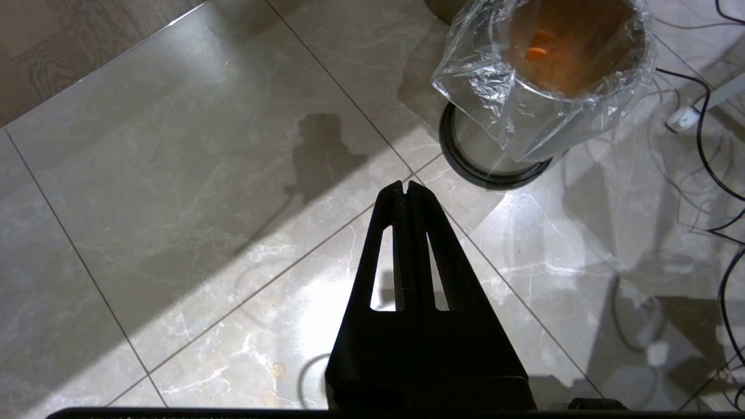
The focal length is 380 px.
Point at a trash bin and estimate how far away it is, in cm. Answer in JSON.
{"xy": [544, 73], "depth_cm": 66.0}
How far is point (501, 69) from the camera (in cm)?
44.7
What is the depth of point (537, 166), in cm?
72.4
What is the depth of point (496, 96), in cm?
45.3
